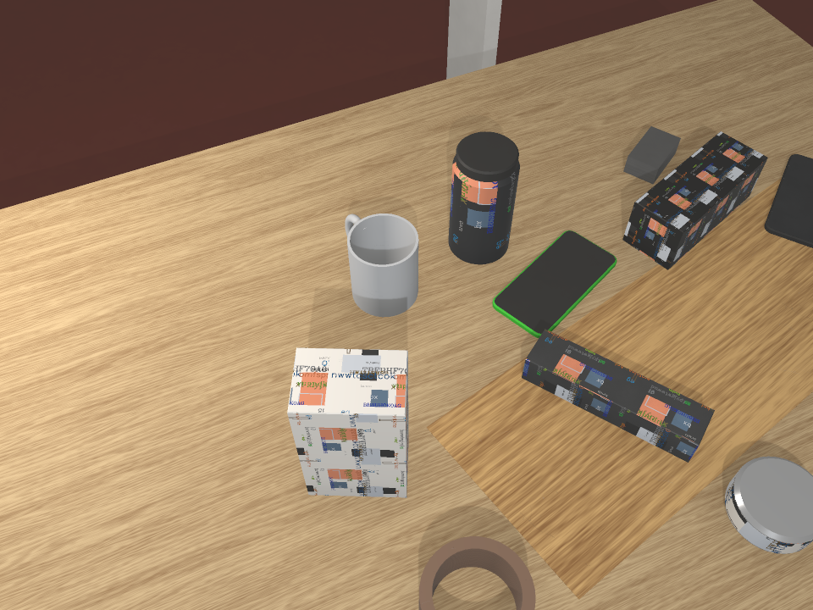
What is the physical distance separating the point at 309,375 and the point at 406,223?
0.27m

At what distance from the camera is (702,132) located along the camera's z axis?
3.517 ft

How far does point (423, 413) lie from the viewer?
810mm

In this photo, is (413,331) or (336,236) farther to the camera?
(336,236)

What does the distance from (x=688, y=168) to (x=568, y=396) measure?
33.4 centimetres

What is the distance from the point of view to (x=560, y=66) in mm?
1164

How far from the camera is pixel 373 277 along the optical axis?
830 mm

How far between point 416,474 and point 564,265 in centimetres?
31.6

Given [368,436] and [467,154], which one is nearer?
[368,436]

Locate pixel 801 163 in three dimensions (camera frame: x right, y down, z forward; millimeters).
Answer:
(520, -187, 1021)

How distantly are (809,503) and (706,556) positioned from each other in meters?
0.10

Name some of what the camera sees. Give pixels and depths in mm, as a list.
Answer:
- jar [483,196]: 834 mm
- block [651,154]: 1006 mm

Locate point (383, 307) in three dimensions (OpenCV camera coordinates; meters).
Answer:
(-0.026, 0.003, 0.871)

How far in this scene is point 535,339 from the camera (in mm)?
865

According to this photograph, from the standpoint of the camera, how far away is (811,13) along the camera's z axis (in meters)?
2.73

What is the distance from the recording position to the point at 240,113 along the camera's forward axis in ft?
7.95

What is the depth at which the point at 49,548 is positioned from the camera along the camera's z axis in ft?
2.38

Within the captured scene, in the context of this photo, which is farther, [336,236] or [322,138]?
[322,138]
